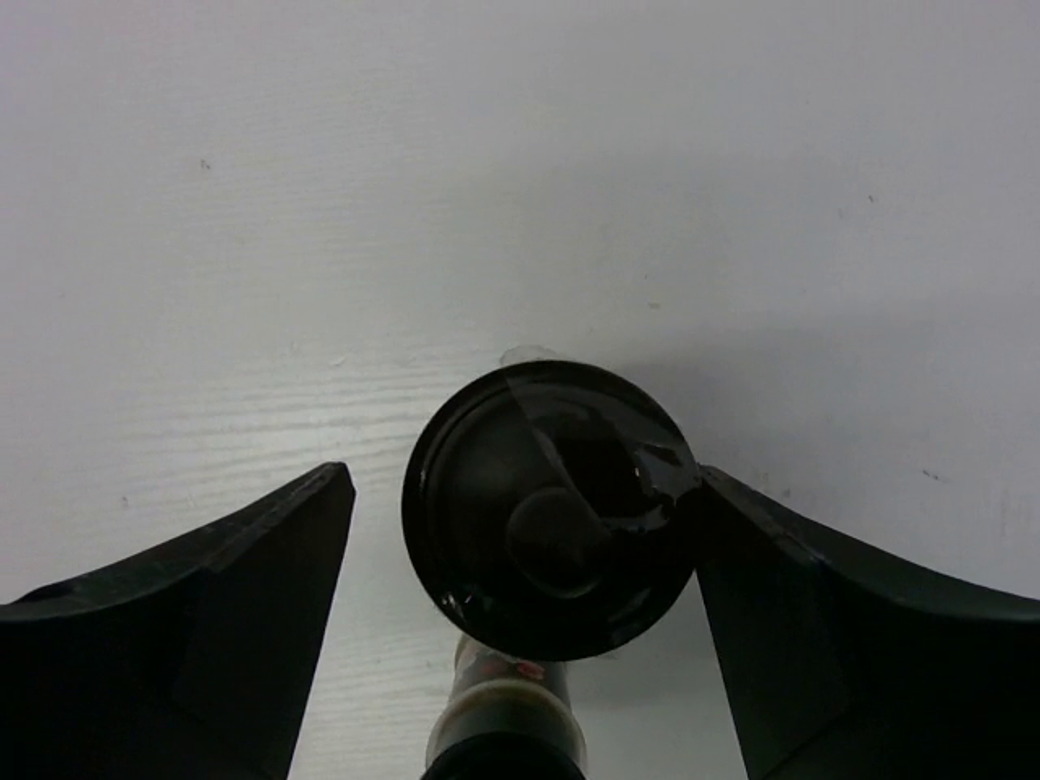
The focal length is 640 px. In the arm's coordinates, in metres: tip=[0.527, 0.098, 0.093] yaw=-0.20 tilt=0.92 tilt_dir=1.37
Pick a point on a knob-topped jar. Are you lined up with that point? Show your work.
Knob-topped jar: pixel (550, 512)
Where the gripper would land if lowered straight down: (514, 477)
Offset right in the picture ≈ 0.007 m
Offset up in the picture ≈ -0.005 m
Picture right, in the arm's axes = (cos(yaw), sin(yaw)) = (cos(-0.20), sin(-0.20)) = (0.980, -0.199)
Picture up, in the arm's axes = (-sin(yaw), cos(yaw)) = (0.199, 0.980)
Move = offset right × picture right + offset up × picture up = 0.007 × (0.980, -0.199) + (-0.005) × (0.199, 0.980) = (0.006, -0.006) m
Target = tip + move = (0.527, 0.098) + (0.006, -0.006) = (0.533, 0.092) m
Length of the move = √(0.006² + (-0.006)²) = 0.008 m
Lined up (within 0.02 m)? 0.008 < 0.02, so yes
